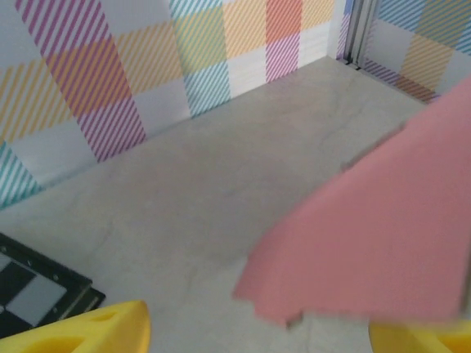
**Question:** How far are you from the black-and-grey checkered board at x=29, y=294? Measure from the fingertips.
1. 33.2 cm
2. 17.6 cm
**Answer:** 1

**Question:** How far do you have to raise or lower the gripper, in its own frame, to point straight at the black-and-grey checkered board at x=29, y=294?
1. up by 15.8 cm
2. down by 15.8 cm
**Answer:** 2

